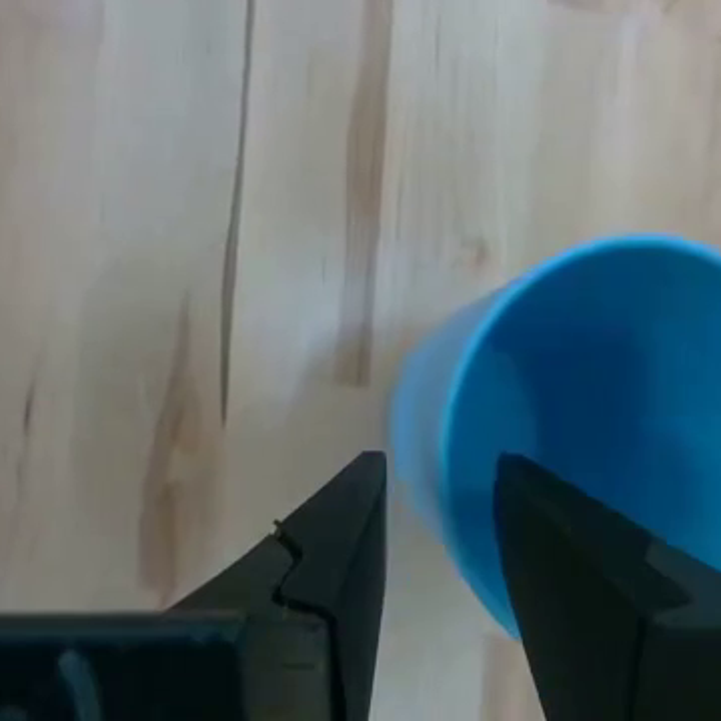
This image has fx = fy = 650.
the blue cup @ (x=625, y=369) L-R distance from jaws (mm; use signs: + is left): -50
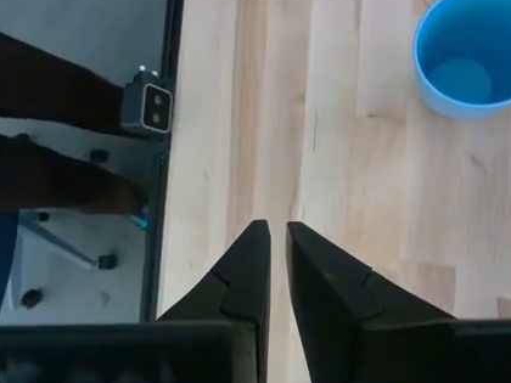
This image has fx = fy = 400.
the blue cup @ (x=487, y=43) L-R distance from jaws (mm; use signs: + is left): -169
